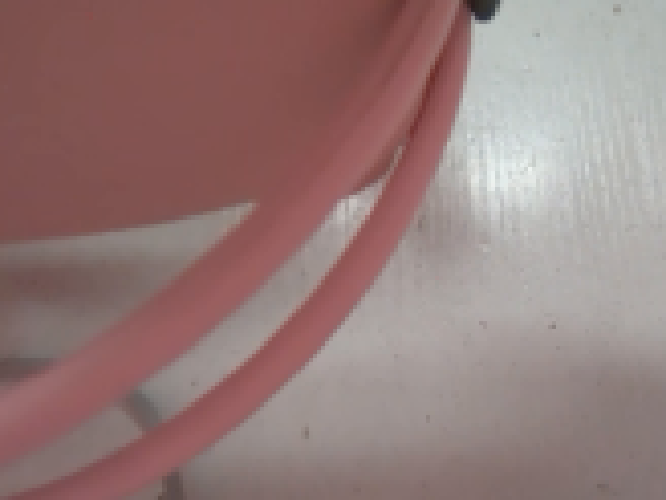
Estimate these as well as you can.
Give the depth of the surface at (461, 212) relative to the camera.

15.0 cm

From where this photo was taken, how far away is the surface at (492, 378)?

13.0 cm

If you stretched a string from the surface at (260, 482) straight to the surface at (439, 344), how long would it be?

5.3 cm

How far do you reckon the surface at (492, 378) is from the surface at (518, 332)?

1.3 cm

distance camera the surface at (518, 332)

13.3 cm

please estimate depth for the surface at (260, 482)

13.6 cm

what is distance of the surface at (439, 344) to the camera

13.7 cm

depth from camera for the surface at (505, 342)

13.2 cm

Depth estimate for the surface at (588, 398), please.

12.1 cm

